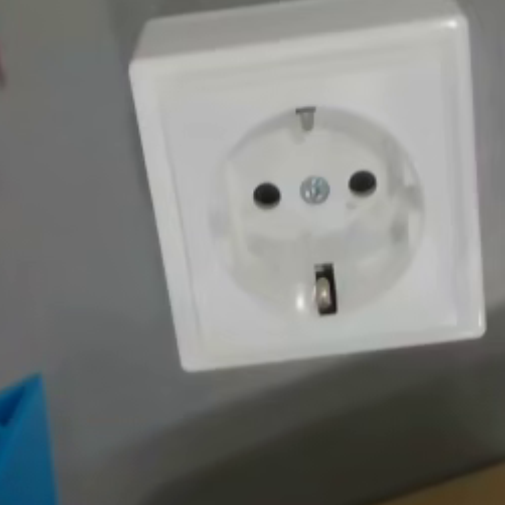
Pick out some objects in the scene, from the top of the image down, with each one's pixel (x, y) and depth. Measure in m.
- small black round object: [363, 184], 0.241 m
- small black round object: [266, 196], 0.241 m

